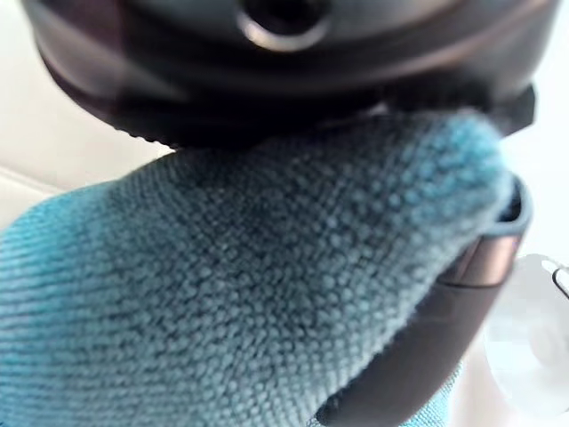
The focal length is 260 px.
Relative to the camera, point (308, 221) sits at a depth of 5.2 centimeters.
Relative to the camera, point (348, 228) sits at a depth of 5.1 centimeters.
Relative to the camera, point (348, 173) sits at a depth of 5.2 centimeters.
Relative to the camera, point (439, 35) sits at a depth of 3.9 centimeters.
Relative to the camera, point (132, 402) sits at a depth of 5.4 centimeters.
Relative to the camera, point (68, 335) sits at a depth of 5.6 centimeters.
